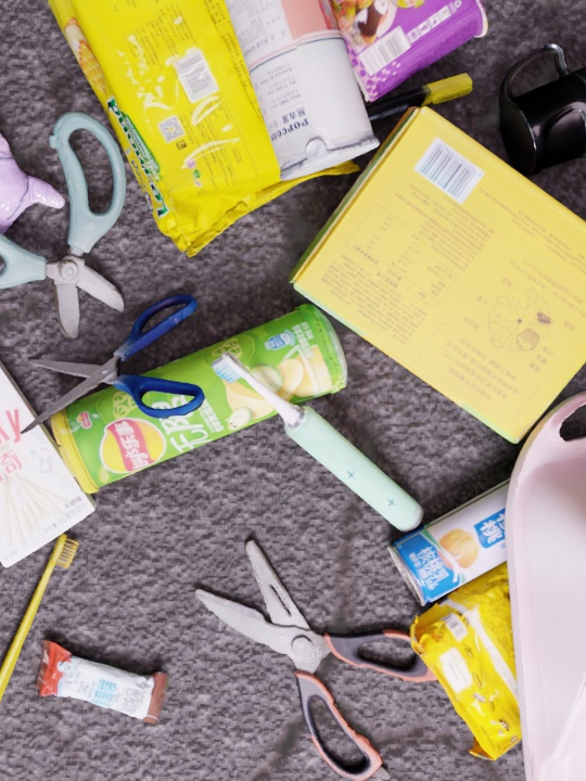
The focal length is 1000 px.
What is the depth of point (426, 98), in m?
0.738
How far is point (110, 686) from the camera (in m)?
0.774
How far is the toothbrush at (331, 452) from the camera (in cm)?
73.4
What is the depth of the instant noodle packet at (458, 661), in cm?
78.0
